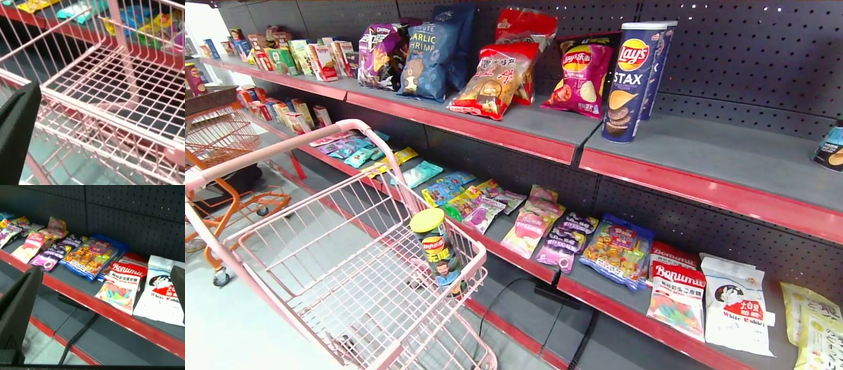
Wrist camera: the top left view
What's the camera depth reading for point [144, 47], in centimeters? 79.0
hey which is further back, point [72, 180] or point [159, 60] point [72, 180]
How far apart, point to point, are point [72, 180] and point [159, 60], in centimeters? 57.4
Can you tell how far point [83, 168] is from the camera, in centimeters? 104.2
